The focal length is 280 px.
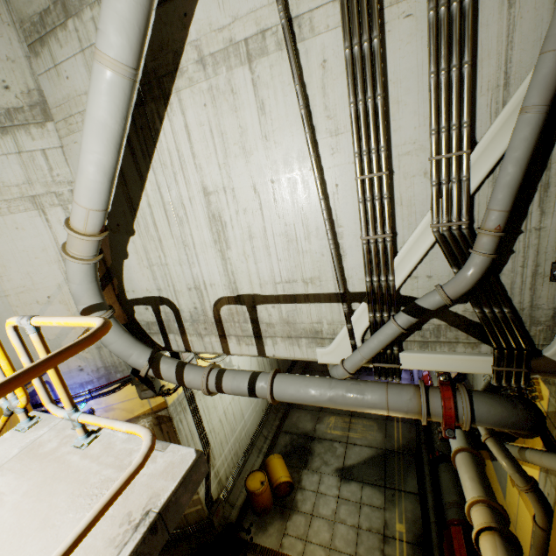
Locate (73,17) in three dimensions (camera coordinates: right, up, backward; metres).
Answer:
(-3.42, 4.36, -4.70)

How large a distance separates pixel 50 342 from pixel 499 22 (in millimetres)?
9472

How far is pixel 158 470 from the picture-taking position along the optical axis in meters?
2.26

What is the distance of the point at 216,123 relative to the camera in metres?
4.44

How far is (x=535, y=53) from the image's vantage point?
298cm

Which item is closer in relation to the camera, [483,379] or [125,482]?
[125,482]

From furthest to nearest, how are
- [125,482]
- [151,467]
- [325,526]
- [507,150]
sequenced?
[325,526]
[507,150]
[151,467]
[125,482]

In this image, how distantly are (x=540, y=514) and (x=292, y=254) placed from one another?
5.90m

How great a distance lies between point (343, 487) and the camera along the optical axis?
1002cm

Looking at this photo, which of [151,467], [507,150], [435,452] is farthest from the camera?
[435,452]

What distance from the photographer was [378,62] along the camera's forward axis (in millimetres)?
3354

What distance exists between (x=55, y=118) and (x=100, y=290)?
3519 millimetres

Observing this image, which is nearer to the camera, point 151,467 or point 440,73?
point 151,467

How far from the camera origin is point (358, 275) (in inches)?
175

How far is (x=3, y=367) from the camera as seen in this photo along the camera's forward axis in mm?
2765

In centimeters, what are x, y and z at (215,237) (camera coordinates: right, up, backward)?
(-115, 74, -516)

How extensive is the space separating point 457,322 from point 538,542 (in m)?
4.30

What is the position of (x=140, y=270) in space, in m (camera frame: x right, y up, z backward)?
(-3.01, 0.17, -6.12)

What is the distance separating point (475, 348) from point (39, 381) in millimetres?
5446

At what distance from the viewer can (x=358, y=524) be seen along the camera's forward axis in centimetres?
888

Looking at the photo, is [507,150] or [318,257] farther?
[318,257]

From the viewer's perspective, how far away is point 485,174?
3.39m

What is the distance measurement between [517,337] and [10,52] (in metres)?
9.78
